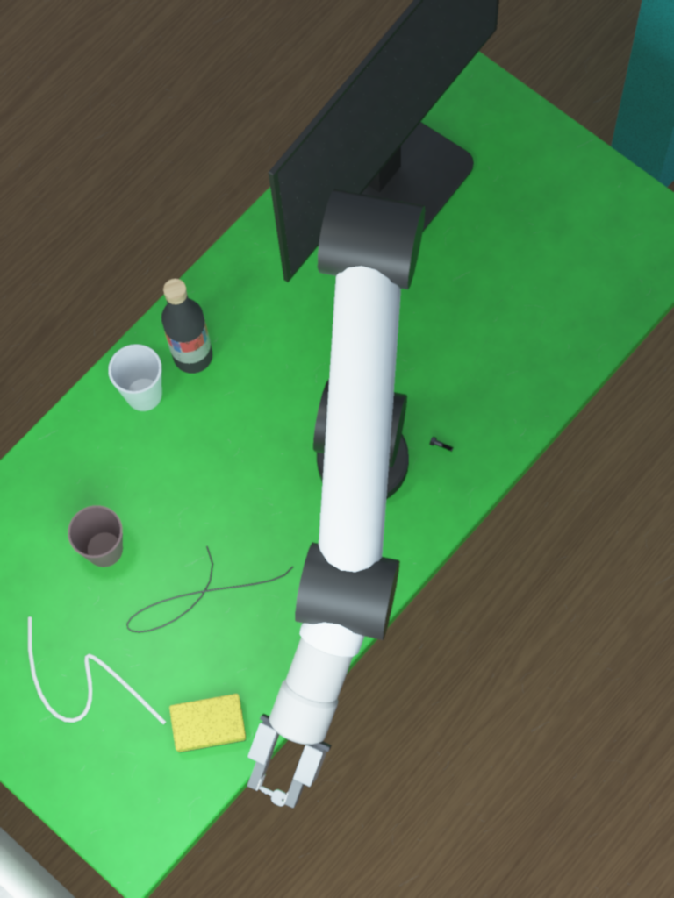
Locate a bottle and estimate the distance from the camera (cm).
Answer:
[185,330], 257.4 cm

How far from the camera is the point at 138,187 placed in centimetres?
362.8

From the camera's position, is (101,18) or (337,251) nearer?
(337,251)

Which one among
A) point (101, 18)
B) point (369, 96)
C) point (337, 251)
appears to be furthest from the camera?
point (101, 18)

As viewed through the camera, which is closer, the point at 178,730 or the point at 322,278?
the point at 178,730

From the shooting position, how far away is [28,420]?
3466mm

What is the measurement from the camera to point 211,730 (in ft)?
8.208

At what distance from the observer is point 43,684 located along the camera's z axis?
2.558 metres

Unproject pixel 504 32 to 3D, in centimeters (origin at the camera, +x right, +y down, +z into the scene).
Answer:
(33.9, -84.7, 372.1)

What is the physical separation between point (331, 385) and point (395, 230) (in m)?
0.204

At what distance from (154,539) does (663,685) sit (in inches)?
42.73

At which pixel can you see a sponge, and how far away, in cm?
(207, 723), 250.6 cm

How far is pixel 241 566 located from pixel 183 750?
0.900 feet

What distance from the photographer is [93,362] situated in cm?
350.2

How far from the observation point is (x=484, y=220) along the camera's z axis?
2.782m

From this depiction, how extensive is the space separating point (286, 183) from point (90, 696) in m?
0.758

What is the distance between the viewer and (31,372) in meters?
3.500

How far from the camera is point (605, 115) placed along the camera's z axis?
3.648m

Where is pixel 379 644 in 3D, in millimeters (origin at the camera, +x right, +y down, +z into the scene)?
(76, 352, 3294)
